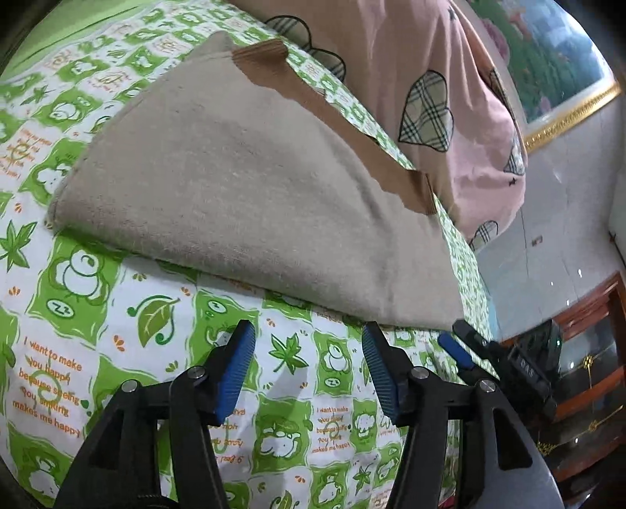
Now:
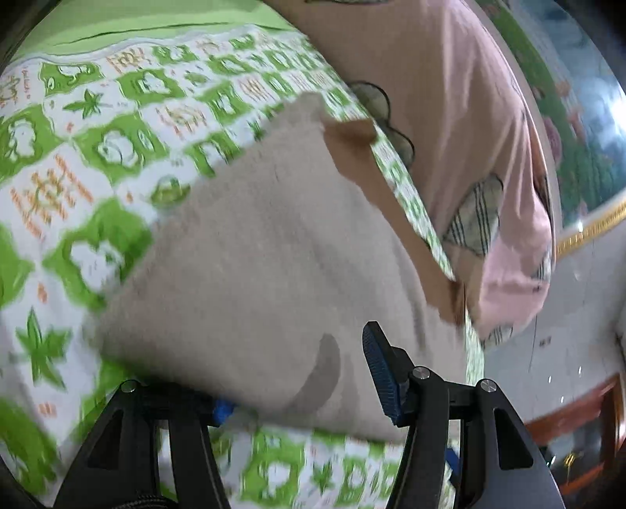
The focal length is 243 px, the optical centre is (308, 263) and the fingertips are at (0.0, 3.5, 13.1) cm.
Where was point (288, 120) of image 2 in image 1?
[196, 55]
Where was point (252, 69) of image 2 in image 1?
[164, 32]
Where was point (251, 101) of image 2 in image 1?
[166, 54]
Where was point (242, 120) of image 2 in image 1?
[159, 68]
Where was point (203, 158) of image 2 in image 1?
[128, 98]
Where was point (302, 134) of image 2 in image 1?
[208, 61]
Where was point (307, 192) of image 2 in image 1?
[217, 99]
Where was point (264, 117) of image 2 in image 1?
[179, 61]
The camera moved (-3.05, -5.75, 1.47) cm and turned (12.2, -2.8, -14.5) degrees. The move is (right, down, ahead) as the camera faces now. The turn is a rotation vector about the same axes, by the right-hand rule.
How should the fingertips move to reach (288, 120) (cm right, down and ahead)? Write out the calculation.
Match in image 1: (196, 55)
Lens distortion: too large to triangulate
Depth ≈ 17.2 cm
Right of the camera ≈ -1.6 cm
Down from the camera ≈ -11.6 cm
From the fingertips = (right, down, depth) - fingertips = (-1.6, -11.6, 17.2) - (0.0, 3.5, 13.1) = (-1.6, -15.1, 4.1) cm
Between the fingers? no
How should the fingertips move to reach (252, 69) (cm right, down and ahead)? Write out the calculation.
Match in image 1: (164, 32)
Lens distortion: too large to triangulate
Depth ≈ 17.9 cm
Right of the camera ≈ -5.5 cm
Down from the camera ≈ -19.2 cm
From the fingertips = (right, down, depth) - fingertips = (-5.5, -19.2, 17.9) - (0.0, 3.5, 13.1) = (-5.5, -22.7, 4.8) cm
Between the fingers? no
